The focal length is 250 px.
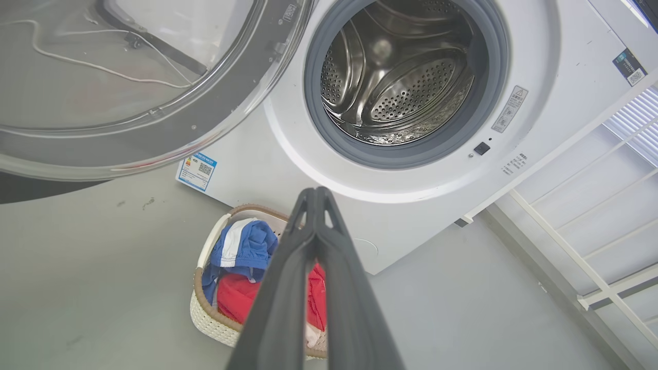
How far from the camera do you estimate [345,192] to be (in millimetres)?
570

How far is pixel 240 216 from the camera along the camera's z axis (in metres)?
0.51

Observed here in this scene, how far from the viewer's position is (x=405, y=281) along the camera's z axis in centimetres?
84.4

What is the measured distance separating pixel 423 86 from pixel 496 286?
993 mm

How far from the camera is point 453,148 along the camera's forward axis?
0.50m

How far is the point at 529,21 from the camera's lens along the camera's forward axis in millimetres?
355

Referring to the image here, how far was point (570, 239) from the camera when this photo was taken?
59.70 inches

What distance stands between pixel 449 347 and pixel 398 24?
95.9 cm

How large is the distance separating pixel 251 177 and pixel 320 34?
1.079 feet

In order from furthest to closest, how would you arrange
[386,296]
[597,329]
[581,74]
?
[597,329], [386,296], [581,74]

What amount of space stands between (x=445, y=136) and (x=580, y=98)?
0.710 ft

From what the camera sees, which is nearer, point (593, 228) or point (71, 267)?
point (71, 267)

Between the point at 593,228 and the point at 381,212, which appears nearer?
the point at 381,212

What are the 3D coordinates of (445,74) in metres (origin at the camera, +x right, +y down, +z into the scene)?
(0.358, -0.314, 0.751)

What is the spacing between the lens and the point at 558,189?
154.4 centimetres

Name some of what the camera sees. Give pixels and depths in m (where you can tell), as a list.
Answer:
- washing machine door (128,87)
- white laundry basket (205,313): 0.369 m

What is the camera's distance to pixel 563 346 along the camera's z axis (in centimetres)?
108.4

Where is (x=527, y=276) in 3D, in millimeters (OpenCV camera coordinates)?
(1143, 559, 1390)
